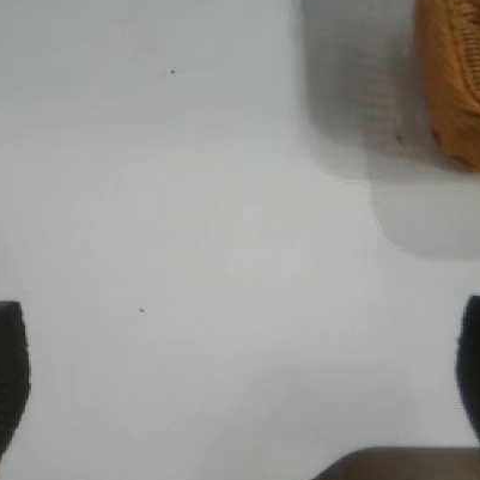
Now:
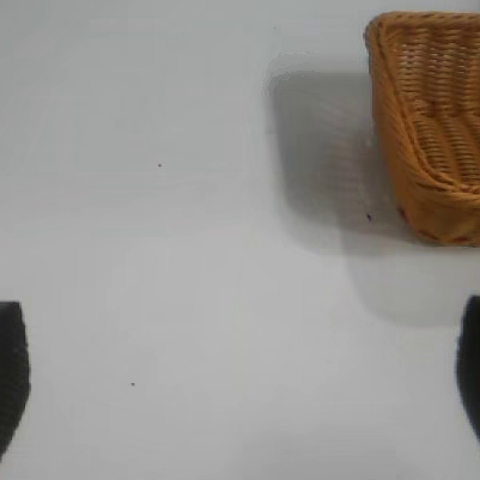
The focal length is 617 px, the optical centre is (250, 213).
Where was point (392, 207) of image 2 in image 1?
[424, 127]
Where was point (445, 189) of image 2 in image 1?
out of view
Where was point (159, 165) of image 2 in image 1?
[172, 70]
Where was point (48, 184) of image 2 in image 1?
[51, 87]
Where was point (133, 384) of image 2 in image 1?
[140, 309]
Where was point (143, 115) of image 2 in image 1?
[155, 10]
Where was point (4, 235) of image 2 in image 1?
[4, 142]
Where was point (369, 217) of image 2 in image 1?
[399, 138]
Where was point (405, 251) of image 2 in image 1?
[435, 178]
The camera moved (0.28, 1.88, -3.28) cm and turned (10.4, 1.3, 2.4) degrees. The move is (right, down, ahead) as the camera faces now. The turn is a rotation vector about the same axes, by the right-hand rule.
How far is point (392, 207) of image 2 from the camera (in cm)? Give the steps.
In image 1: (424, 127)
Lens distortion: small
Without the rotation = (424, 127) rotated by (-10.4, -1.3, -2.4) degrees = (406, 233)
Shift in y = 233 - 207 = 26 px
Pixels from centre = 233 - 213 = 20 px
Depth = (focal length × move down - pixels from centre × move ahead) / shift = (617 × 1.88 - 20 × (-3.28)) / 26 = (1159.96 - (-65.6)) / 26 = 1225.56 / 26 = 47.1 cm
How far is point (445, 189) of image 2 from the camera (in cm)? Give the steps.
In image 1: out of view, so can't triangulate
Estimated depth ≈ 37.0 cm
